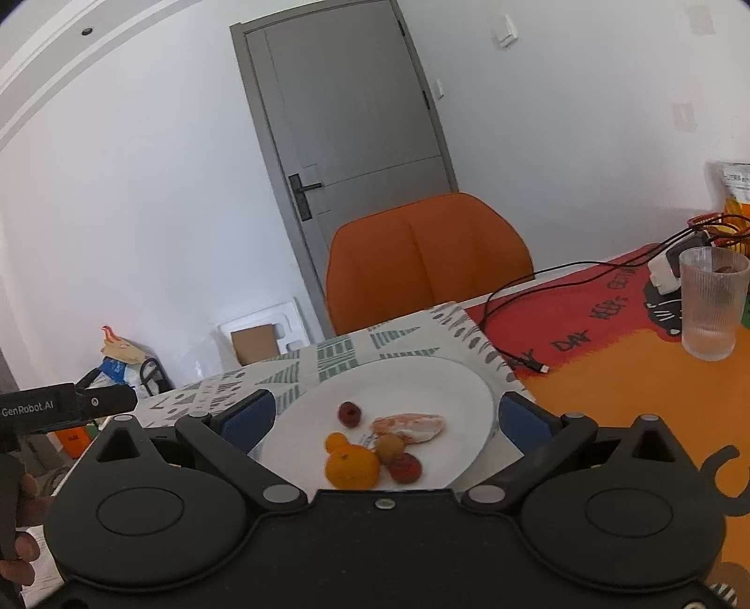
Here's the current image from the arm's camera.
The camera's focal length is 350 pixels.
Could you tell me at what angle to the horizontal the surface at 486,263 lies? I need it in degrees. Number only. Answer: 69
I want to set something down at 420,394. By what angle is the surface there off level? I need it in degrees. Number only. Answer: 30
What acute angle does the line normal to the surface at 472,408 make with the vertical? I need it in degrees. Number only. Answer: 38
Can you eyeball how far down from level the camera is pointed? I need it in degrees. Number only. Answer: 19
